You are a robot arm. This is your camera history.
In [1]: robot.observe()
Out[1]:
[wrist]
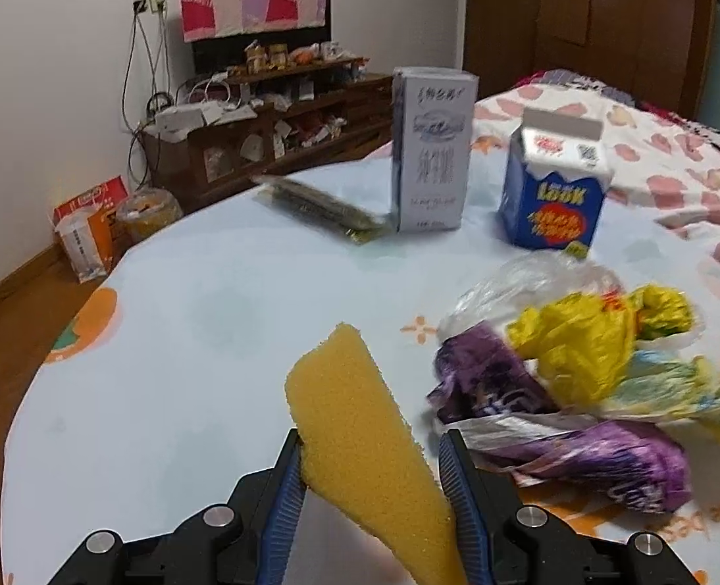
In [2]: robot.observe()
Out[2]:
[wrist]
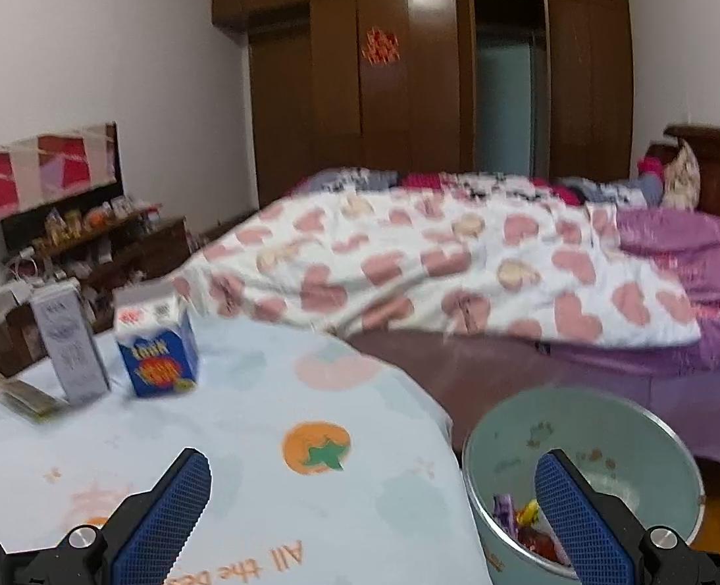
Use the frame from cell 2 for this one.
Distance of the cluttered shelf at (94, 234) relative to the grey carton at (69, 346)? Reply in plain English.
The estimated distance from the cluttered shelf at (94, 234) to the grey carton at (69, 346) is 69.0 in.
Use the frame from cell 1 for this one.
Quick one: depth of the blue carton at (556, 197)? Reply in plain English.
The blue carton at (556, 197) has a depth from the camera of 11.0 in.
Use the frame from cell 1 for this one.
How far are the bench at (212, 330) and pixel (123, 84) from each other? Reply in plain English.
As the crow flies, the bench at (212, 330) to pixel (123, 84) is 73.0 in.
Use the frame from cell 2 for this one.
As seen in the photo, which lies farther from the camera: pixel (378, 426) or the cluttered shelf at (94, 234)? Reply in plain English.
For pixel (378, 426) versus the cluttered shelf at (94, 234), the deeper object is the cluttered shelf at (94, 234).
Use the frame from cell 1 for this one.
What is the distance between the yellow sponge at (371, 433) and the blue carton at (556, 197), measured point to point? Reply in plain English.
The distance from the yellow sponge at (371, 433) to the blue carton at (556, 197) is 10.1 in.
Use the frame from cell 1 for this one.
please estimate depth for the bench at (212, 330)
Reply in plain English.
The picture puts the bench at (212, 330) at a depth of 9.2 in.
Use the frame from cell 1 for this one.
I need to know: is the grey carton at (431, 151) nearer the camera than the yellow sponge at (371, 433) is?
No.
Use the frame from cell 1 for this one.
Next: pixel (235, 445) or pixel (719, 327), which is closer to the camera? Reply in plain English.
Of pixel (235, 445) and pixel (719, 327), nearest the camera position is pixel (235, 445).
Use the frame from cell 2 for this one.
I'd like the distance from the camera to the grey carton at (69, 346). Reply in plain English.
In camera coordinates, the grey carton at (69, 346) has a depth of 13.8 in.
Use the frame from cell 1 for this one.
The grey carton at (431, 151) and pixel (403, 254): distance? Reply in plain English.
The distance from the grey carton at (431, 151) to pixel (403, 254) is 3.2 in.
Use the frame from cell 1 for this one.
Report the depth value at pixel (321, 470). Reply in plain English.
The picture puts pixel (321, 470) at a depth of 3.8 in.
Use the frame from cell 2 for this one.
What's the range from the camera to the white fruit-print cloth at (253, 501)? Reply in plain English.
The white fruit-print cloth at (253, 501) lies at roughly 9.9 in from the camera.
